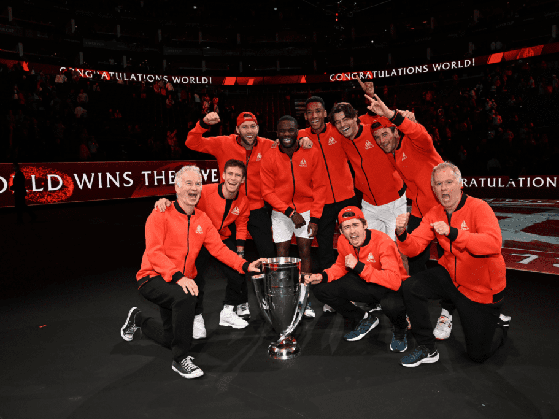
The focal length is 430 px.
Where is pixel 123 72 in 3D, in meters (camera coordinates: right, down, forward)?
(-9.78, -8.63, 27.01)

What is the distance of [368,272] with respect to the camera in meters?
3.26

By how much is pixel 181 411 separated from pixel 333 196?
8.19 feet

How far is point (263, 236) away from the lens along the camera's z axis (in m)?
4.30

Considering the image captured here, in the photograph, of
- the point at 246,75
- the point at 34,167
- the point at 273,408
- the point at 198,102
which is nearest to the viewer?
the point at 273,408

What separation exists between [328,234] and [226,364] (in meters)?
1.74

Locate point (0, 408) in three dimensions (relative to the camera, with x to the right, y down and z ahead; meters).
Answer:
(-1.65, 1.18, 2.57)

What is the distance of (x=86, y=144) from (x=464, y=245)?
14.2m

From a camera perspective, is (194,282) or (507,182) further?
(507,182)

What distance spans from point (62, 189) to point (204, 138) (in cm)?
1026

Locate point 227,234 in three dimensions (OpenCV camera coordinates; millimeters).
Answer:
(-502, 237, 4121)

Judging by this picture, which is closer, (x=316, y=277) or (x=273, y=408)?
(x=273, y=408)

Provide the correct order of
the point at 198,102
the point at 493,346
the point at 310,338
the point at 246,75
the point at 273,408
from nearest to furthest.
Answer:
1. the point at 273,408
2. the point at 493,346
3. the point at 310,338
4. the point at 198,102
5. the point at 246,75

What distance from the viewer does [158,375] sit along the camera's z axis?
9.78 ft

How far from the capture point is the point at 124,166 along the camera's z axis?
47.3 feet

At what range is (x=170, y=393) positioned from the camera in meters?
2.72

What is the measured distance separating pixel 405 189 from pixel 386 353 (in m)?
1.73

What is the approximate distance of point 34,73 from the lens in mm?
17189

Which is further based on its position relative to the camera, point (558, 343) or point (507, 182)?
point (507, 182)

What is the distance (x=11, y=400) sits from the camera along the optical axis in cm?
266

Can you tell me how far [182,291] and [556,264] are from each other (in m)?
4.84

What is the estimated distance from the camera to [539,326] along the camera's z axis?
11.6ft

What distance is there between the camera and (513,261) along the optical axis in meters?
5.70
